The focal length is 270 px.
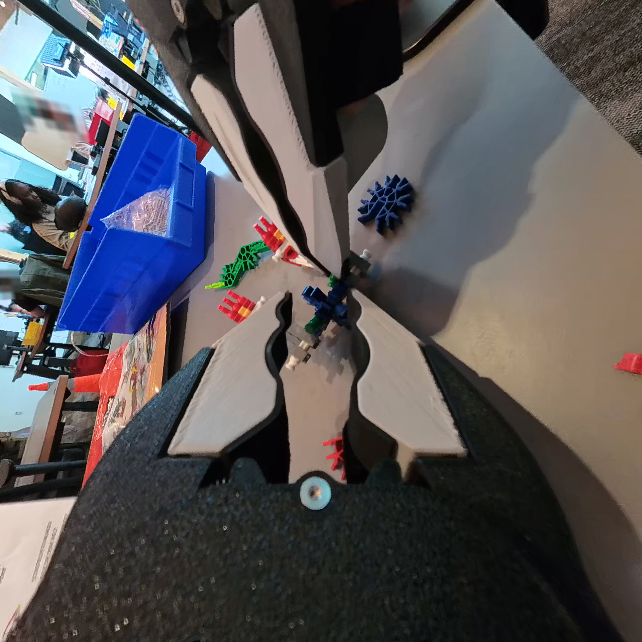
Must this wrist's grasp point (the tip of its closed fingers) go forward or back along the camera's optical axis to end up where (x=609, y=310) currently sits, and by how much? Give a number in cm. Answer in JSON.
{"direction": "back", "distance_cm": 5.3}

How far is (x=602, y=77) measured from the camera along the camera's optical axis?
2.358ft

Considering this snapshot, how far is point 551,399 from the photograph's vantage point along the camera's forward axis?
0.10m

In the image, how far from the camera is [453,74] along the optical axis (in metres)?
0.17

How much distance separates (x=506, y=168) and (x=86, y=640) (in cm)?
19.7

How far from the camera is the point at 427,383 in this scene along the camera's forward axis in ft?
0.26

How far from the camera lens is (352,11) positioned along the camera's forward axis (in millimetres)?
76

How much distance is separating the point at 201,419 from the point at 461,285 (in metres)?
0.13

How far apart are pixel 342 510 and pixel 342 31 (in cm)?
12.1

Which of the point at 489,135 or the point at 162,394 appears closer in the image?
the point at 162,394

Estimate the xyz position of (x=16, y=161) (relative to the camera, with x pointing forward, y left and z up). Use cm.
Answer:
(398.6, 450.5, 236.8)

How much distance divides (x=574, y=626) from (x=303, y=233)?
139mm

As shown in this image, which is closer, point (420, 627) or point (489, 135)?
point (420, 627)

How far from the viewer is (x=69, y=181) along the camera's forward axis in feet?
11.10

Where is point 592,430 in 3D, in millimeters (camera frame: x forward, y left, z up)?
(94, -95, -38)

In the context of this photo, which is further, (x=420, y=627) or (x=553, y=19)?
(x=553, y=19)

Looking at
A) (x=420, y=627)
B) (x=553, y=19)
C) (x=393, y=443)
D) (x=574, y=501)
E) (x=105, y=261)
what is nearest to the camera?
(x=420, y=627)

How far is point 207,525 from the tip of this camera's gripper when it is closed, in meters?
0.12

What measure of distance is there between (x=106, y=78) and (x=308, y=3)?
3255mm

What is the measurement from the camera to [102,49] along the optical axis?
942 mm

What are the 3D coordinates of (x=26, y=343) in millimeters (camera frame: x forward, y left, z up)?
(3250, 3549, -276)

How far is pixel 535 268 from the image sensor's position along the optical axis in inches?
4.57

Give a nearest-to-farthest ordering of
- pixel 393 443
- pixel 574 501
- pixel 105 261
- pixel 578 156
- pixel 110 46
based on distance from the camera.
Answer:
pixel 393 443, pixel 574 501, pixel 578 156, pixel 105 261, pixel 110 46

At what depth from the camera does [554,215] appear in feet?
0.38

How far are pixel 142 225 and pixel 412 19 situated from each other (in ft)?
1.32

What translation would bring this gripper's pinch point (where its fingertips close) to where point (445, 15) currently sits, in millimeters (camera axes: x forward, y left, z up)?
(23, -81, 182)

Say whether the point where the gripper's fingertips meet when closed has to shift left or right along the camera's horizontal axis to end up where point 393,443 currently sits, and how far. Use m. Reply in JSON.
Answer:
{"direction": "right", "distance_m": 0.017}
